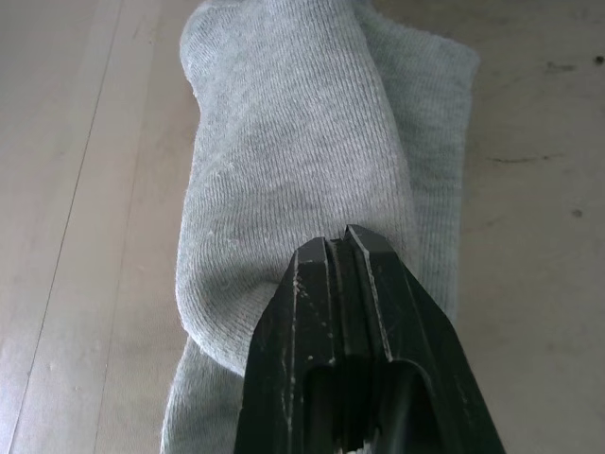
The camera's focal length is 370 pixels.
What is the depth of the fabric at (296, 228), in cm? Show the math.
True size: about 8.0 cm
Edge pixels: (182, 223), (457, 236)
Size in pixels = sqrt((457 - 182)^2 + (236 - 223)^2) = 275 px
Distance = focal length * true size / size in pixels = 370 * 8.0 / 275 = 10.8 cm
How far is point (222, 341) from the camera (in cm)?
9.2
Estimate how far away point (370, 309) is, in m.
0.064
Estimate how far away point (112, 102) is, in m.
0.188
